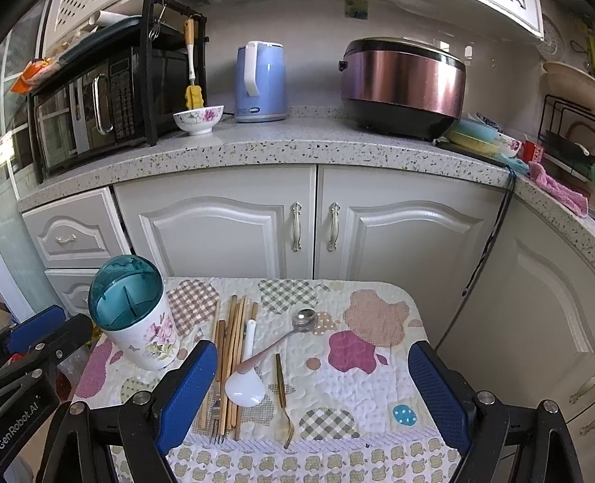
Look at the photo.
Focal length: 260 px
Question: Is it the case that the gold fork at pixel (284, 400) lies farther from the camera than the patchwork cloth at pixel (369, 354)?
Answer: no

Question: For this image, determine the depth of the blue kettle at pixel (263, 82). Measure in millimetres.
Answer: about 592 mm

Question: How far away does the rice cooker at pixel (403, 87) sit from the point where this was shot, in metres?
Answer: about 0.403 m

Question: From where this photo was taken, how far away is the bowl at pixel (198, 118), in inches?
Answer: about 19.6 in

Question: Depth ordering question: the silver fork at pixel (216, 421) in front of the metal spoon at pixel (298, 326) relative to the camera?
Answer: yes

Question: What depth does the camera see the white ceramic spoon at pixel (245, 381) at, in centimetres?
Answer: about 29.9 cm

